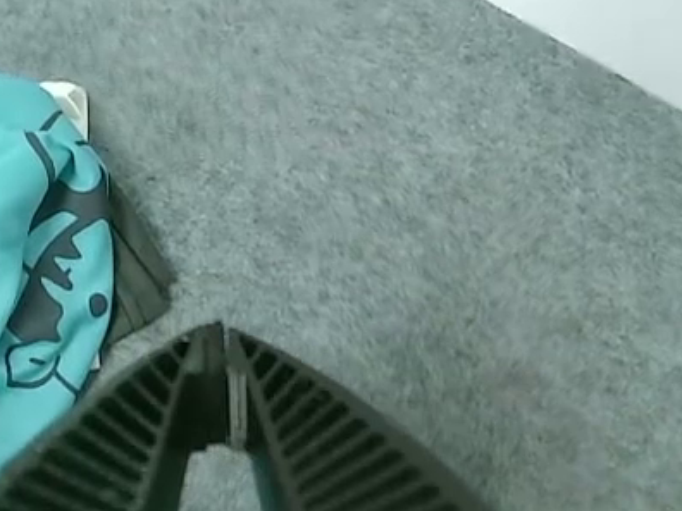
In this picture, how far from the camera is the grey mat @ column 498, row 246? In centimeters, please. Tell me briefly.
Answer: Looks like 42.1 centimeters.
What is the distance between the camera and the dark garment @ column 142, row 272? In centimeters, please. Tell me briefly.
Answer: 34.3 centimeters.
Does pixel column 219, row 114 lie beyond 66 centimeters of the camera?
Answer: Nope
How far does the dark garment @ column 142, row 272 sit from pixel column 219, row 114? In centimeters, please. Tell me briefly.
Answer: approx 10.6 centimeters
What's nearer the camera in this picture, pixel column 310, row 492 or pixel column 247, row 167? Tell me briefly.
Answer: Pixel column 310, row 492 is closer to the camera.
Which of pixel column 28, row 119 and pixel column 419, row 191 is at the greater distance from the camera? Tell me briefly.
Answer: Pixel column 419, row 191 is more distant.
